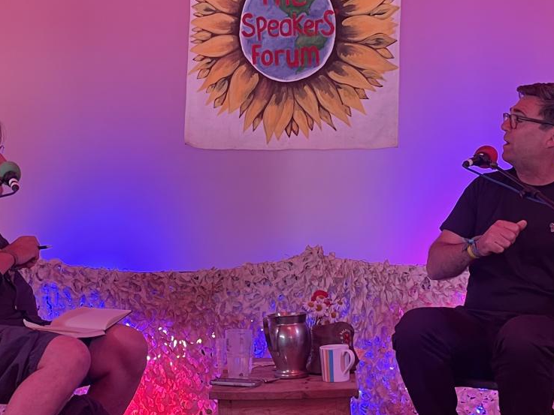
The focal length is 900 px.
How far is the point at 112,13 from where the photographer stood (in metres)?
3.84

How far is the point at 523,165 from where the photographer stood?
303 cm

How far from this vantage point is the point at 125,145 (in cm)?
383

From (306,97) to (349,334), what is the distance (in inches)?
48.0

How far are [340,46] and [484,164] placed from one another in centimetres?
162

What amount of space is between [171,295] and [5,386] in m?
1.12

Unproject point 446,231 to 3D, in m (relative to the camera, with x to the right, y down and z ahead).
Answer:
(0.58, 0.08, 3.10)

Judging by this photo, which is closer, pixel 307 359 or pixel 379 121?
pixel 307 359

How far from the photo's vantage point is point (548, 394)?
2.65 m

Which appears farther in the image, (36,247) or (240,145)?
(240,145)

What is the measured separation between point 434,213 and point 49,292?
5.35 ft

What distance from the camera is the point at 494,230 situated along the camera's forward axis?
2760 millimetres

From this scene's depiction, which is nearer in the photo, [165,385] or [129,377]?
[129,377]

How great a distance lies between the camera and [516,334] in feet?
8.78

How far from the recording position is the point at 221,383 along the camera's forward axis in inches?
107

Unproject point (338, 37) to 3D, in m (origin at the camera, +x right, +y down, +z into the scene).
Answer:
(0.26, -0.71, 3.80)

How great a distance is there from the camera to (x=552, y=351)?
2.65 metres

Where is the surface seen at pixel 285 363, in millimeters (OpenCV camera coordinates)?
(26, 497, 2847)

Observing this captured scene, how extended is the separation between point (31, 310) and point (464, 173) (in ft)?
6.05

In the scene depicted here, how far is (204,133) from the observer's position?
12.5 feet

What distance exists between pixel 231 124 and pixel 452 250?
1239 millimetres
